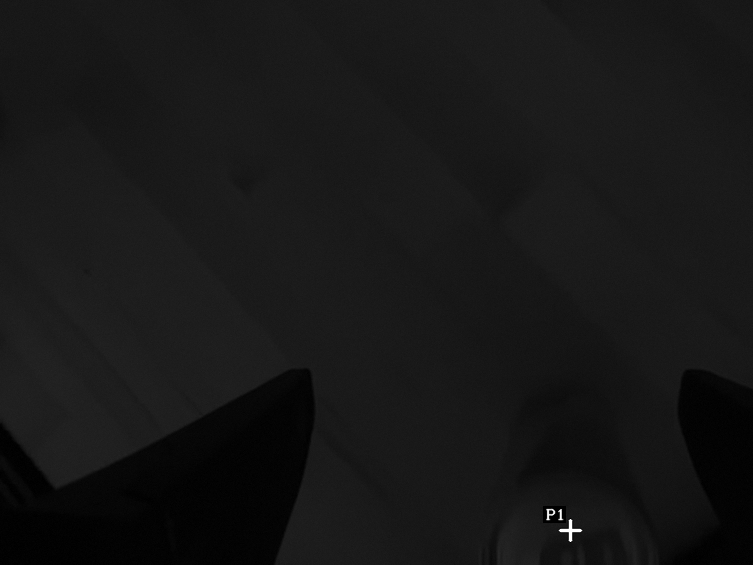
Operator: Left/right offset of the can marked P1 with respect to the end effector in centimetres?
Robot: right by 2.2
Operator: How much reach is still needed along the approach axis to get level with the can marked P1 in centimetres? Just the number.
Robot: 2.5
